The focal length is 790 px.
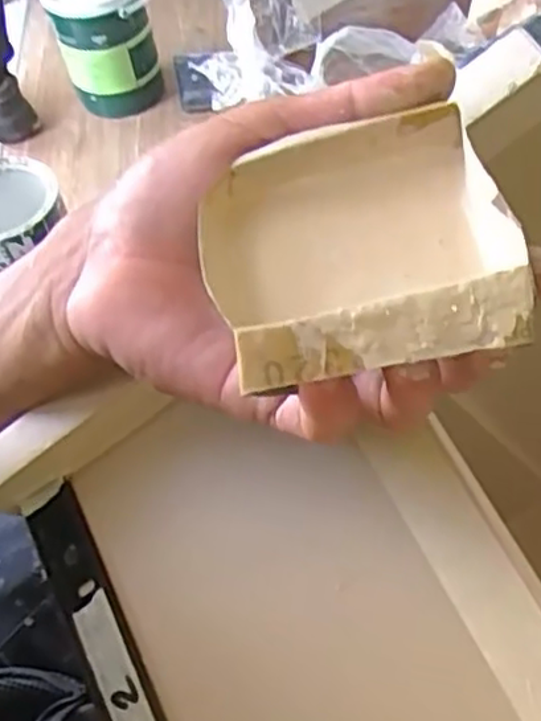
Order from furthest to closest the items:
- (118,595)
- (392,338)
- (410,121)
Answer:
(118,595)
(410,121)
(392,338)

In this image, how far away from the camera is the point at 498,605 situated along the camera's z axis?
25.6 centimetres

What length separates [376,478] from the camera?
283mm

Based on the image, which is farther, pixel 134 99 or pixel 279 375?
pixel 134 99

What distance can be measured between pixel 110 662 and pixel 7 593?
0.261m

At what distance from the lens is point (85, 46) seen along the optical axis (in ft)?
4.604

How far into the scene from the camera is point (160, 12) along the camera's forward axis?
5.580 feet

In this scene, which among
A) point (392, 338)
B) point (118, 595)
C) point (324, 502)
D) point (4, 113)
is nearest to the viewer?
point (392, 338)

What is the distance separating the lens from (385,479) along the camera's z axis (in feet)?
0.925

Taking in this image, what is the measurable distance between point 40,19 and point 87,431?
5.182 ft

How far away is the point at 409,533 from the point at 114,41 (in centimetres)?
130.6

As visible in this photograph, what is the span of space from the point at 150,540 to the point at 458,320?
0.180 meters

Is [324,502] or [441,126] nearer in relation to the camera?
[441,126]

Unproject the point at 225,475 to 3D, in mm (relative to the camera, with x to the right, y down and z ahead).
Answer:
(-18, 46, 313)

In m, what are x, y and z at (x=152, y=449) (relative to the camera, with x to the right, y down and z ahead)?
(-0.049, 0.037, 0.331)

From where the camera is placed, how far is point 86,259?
0.939 ft

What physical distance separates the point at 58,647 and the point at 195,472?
28.8cm

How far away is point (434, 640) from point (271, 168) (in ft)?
0.545

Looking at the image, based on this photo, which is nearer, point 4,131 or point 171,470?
point 171,470

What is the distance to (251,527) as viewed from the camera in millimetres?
302

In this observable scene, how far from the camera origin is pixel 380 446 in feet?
0.940

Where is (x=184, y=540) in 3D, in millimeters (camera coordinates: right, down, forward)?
(-34, 72, 316)

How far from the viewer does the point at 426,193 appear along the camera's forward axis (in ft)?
0.820
